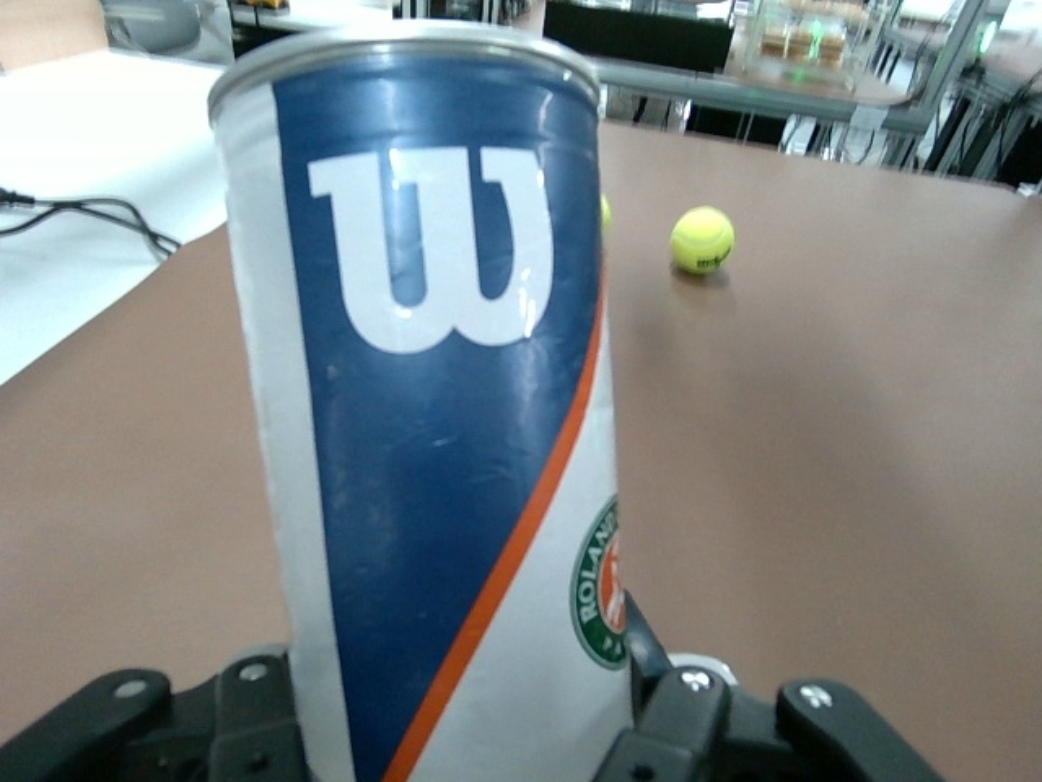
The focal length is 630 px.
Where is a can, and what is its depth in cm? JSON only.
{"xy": [411, 162], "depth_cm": 8.8}
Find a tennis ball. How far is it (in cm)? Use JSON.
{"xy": [704, 235], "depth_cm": 68.0}
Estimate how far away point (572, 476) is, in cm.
10.1
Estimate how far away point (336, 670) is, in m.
0.097
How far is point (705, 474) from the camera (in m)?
0.459
